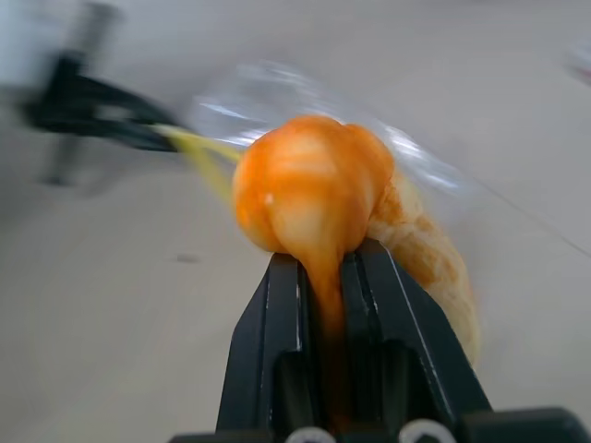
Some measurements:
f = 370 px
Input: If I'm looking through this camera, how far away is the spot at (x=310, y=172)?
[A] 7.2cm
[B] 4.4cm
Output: [A] 7.2cm
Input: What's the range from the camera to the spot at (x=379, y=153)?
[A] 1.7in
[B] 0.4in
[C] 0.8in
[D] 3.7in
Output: [D] 3.7in
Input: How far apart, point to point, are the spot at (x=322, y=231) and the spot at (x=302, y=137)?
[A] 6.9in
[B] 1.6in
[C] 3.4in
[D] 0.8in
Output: [D] 0.8in
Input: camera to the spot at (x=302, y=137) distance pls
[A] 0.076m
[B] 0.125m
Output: [A] 0.076m
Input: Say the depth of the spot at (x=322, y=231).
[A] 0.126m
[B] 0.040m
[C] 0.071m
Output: [C] 0.071m
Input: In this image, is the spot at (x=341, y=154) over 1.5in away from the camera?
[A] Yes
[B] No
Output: [A] Yes
